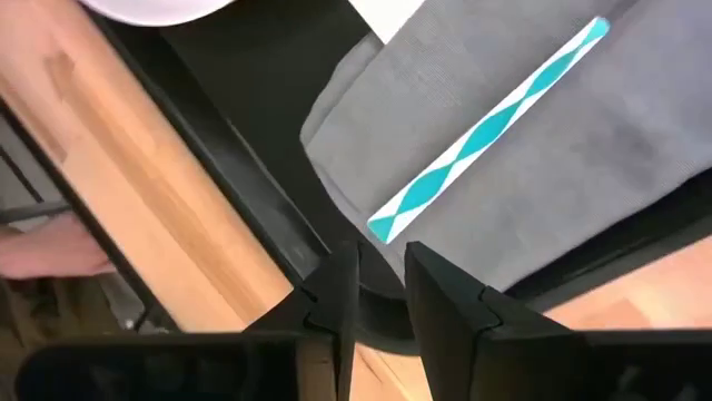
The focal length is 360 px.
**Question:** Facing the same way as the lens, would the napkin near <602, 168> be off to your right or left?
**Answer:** right

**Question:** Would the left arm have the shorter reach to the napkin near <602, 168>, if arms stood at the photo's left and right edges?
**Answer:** no

